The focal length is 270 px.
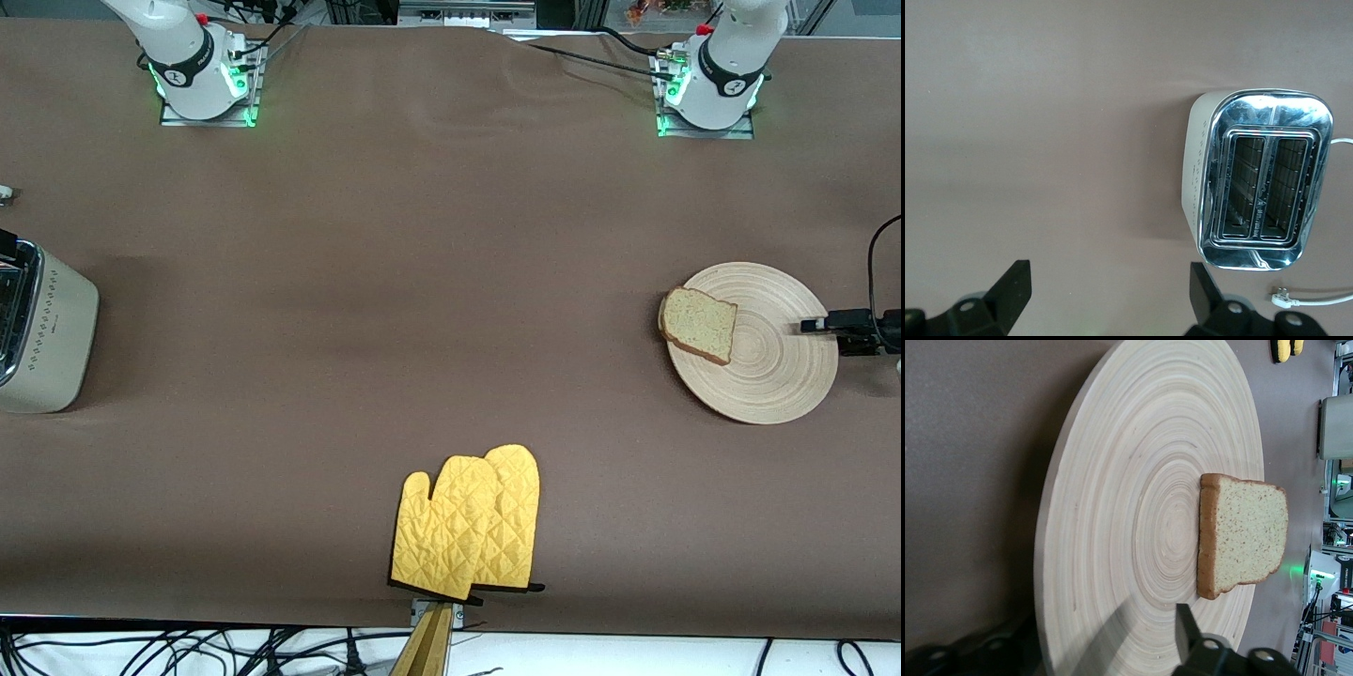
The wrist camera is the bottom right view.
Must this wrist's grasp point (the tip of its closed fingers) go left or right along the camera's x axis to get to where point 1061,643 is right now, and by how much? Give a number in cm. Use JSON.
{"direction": "left", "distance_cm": 1.8}

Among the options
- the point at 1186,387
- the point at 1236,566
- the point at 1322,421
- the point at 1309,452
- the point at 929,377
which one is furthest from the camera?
the point at 1322,421

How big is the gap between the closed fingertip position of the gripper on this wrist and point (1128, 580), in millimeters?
22

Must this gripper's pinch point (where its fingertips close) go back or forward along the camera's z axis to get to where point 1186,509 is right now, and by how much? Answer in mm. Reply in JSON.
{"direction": "forward", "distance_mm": 73}

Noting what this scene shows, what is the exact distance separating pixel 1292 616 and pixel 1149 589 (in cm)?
87.8

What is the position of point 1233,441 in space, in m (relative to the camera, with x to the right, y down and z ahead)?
(0.103, -0.070, 0.272)

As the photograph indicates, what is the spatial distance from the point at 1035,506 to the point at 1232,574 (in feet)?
0.663

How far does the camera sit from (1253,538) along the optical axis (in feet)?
0.913

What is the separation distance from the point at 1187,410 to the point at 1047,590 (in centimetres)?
16.7

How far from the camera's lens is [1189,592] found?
0.247 meters

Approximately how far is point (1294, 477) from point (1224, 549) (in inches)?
23.99

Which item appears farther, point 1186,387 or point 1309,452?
point 1309,452

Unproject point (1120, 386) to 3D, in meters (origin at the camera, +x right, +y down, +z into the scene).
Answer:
(-0.005, -0.061, 0.131)

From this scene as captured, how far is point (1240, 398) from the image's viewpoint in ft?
0.832

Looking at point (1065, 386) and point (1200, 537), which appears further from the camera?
point (1200, 537)

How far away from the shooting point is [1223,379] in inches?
8.92

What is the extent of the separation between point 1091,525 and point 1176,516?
4.22 inches

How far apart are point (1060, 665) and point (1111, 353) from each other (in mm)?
134

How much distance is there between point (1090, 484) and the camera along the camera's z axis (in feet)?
0.413

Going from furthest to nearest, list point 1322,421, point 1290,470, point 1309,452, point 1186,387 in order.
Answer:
point 1322,421
point 1309,452
point 1290,470
point 1186,387

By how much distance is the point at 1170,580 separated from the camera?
0.728 feet

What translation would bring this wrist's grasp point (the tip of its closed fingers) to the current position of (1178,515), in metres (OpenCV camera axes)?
(0.050, -0.059, 0.062)

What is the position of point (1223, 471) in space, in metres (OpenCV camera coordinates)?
(0.094, -0.040, 0.274)

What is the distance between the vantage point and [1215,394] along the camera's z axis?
229 mm

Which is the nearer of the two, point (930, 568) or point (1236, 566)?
point (930, 568)

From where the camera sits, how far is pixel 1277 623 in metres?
0.663

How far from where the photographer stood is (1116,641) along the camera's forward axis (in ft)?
0.524
